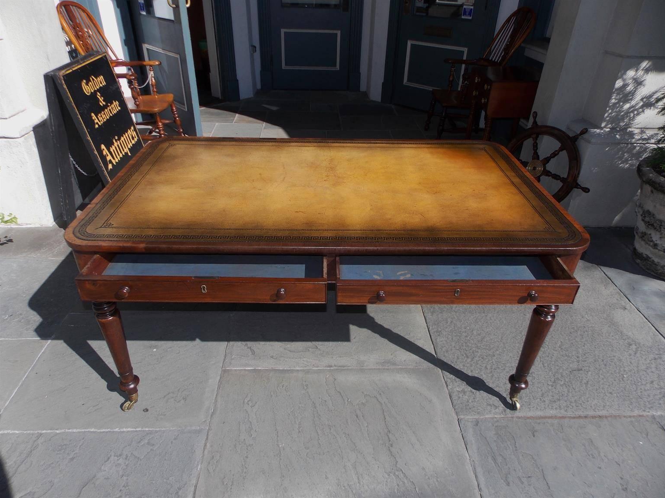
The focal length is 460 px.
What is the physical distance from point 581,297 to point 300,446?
2.16 metres

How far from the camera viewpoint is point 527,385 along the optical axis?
223 cm

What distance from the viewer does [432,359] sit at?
2578mm

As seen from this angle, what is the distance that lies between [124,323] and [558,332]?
262 cm

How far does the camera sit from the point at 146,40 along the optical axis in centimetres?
527

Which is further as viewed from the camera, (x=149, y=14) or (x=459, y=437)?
(x=149, y=14)

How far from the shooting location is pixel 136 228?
1824 mm

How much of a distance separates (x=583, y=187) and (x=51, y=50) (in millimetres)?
4105

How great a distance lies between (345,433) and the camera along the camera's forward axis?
7.03 feet

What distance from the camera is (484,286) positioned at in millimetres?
1782

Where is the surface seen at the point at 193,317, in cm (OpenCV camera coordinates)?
(-86, 42, 284)

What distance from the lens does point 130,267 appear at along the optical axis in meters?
1.90

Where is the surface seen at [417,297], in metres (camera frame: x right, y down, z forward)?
(0.33, 0.19, 1.80)

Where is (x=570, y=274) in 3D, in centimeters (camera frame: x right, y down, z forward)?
(95, 10, 184)

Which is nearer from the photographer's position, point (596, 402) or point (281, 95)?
point (596, 402)

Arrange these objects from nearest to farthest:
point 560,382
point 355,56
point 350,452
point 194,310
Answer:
point 350,452, point 560,382, point 194,310, point 355,56

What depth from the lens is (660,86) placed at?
11.1 ft

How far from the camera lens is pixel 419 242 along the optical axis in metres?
1.76

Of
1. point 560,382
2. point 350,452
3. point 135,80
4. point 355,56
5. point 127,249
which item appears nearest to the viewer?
point 127,249

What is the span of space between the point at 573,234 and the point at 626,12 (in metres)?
2.44

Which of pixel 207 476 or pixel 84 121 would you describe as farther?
pixel 84 121

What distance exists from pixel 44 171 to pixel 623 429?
406 centimetres

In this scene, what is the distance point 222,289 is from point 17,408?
1.33 metres
